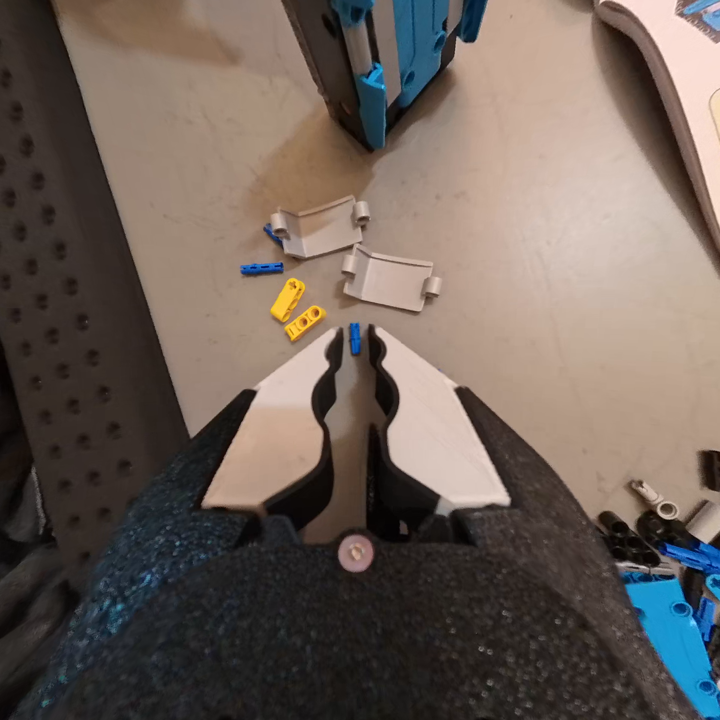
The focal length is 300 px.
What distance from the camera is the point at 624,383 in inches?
5.21

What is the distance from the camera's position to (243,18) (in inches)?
6.48

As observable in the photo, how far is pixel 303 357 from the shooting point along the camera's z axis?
109mm

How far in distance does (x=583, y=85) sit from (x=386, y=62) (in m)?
0.093

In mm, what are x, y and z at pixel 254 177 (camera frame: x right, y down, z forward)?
(-58, -101, 167)

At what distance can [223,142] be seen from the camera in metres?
0.170

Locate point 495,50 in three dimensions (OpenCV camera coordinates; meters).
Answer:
(0.062, -0.142, 0.139)

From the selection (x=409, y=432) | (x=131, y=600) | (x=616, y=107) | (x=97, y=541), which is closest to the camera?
(x=131, y=600)

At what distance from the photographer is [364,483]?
0.523 feet

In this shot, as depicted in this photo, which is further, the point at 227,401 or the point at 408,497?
the point at 227,401

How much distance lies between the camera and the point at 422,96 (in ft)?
0.481

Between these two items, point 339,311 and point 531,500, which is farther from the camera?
point 339,311

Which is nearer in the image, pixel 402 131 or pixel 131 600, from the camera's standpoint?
pixel 131 600

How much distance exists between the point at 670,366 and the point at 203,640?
0.591ft

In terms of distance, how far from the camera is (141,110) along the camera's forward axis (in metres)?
0.181

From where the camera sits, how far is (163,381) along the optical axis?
0.583ft

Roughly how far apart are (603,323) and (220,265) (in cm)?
19.6

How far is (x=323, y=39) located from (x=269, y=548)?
151mm

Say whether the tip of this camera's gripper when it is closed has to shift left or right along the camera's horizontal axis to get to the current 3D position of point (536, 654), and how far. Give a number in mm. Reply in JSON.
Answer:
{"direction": "right", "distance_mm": 25}

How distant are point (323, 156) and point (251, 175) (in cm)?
4.2

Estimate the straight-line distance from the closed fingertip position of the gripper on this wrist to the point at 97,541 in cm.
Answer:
19.2

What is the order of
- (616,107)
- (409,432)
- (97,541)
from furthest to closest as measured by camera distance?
(97,541)
(616,107)
(409,432)

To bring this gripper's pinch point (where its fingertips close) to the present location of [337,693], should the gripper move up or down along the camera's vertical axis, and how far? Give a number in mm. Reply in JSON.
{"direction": "down", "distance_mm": 57}

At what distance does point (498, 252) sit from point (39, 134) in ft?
0.863

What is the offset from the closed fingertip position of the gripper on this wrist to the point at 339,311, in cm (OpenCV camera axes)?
(-1.0, -1.0, 0.7)

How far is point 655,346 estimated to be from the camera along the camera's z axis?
0.130m

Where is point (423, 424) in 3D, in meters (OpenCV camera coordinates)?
(0.017, 0.017, 0.081)
